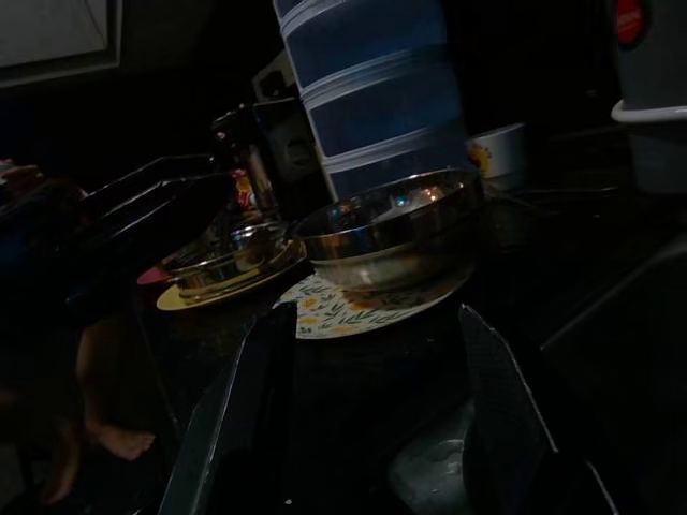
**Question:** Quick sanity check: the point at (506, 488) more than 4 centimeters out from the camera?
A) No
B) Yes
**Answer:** B

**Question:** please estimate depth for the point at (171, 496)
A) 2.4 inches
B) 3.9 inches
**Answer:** A

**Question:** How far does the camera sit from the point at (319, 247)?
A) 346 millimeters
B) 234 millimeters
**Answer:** A

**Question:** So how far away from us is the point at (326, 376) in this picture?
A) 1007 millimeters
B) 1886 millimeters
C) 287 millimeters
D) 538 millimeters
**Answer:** C

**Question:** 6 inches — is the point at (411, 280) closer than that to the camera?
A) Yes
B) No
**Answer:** B

